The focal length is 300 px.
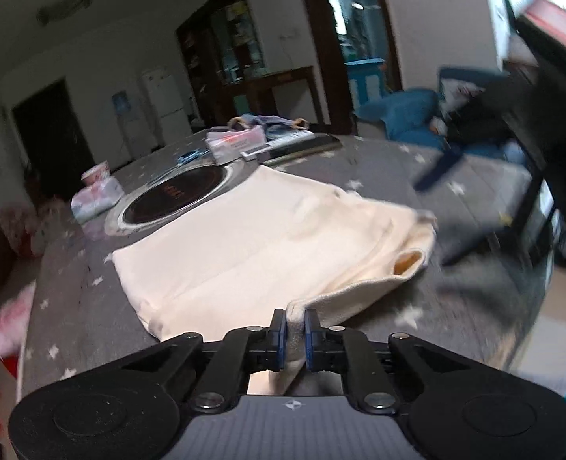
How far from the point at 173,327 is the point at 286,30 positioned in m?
3.057

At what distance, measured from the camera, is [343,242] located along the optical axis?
25.9 cm

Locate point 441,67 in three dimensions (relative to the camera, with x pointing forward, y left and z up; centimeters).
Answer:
(148.6, -101.3, 107.4)

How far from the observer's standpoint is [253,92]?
2.258 meters

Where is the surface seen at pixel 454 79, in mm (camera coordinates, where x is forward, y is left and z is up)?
(1398, -1030, 941)

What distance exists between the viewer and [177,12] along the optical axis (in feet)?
12.359

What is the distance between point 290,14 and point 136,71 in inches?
118.72

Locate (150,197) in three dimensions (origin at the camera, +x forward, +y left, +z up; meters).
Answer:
(0.591, 0.289, 0.074)

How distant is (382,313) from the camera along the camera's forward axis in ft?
0.656

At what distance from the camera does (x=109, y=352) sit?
0.742ft

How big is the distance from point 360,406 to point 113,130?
5.138 m

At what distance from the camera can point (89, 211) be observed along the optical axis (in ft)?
1.927

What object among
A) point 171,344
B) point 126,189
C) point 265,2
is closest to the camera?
point 171,344

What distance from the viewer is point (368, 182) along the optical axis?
378mm

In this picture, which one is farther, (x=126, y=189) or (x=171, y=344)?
(x=126, y=189)

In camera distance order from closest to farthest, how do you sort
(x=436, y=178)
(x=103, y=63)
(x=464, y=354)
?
(x=464, y=354), (x=436, y=178), (x=103, y=63)

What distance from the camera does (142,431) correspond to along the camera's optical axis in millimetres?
44

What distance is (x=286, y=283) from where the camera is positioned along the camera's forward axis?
0.761 feet

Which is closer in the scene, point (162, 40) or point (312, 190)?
point (312, 190)

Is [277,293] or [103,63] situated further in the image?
[103,63]

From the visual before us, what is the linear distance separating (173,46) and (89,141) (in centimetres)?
211.7

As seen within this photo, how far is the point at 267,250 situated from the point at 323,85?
2.673 metres

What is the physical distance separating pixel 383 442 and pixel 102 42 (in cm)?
544.9
